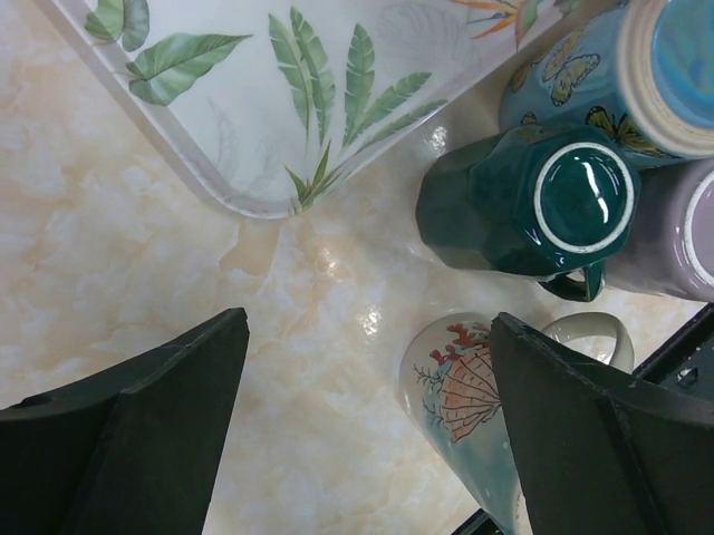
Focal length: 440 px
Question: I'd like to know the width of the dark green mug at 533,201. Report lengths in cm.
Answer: 6.7

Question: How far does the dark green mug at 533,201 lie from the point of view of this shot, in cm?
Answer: 17.7

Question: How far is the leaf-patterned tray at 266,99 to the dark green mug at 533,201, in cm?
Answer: 16.9

